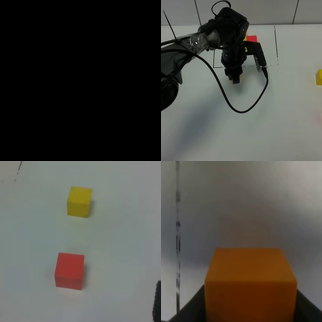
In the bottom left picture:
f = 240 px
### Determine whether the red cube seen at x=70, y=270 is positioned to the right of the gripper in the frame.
Yep

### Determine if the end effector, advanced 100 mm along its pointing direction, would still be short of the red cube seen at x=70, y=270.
Yep

